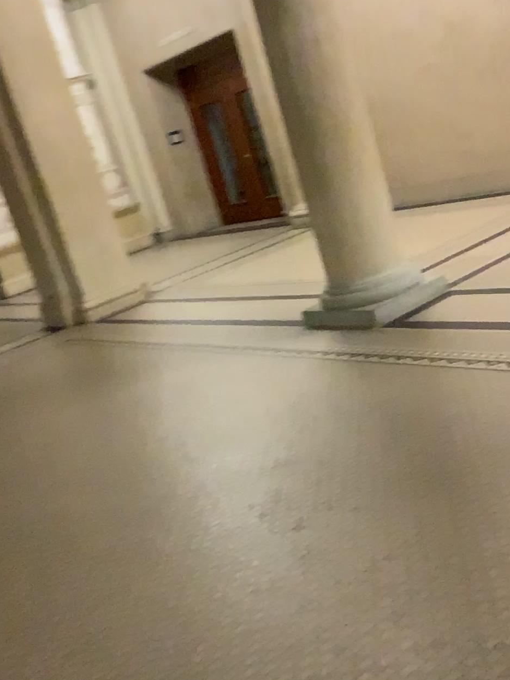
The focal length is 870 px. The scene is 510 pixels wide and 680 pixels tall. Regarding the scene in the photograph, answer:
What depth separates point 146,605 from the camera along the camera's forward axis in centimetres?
292

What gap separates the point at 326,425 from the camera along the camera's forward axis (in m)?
4.09

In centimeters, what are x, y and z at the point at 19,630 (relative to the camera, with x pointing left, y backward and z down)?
(81, -300, 100)

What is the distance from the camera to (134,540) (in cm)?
346

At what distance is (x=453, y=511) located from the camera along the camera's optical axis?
2955 mm

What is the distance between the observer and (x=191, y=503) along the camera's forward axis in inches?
144

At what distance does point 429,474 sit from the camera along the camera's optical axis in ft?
10.8

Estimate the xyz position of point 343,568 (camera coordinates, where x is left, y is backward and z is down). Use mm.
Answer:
(-284, -2804, 737)

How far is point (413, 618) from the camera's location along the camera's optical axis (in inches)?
95.9

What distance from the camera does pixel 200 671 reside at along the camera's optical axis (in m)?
2.47

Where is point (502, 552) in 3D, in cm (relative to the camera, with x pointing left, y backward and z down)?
(-75, -262, 64)

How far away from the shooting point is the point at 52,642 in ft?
9.38

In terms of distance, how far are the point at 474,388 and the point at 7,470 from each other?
8.32 ft
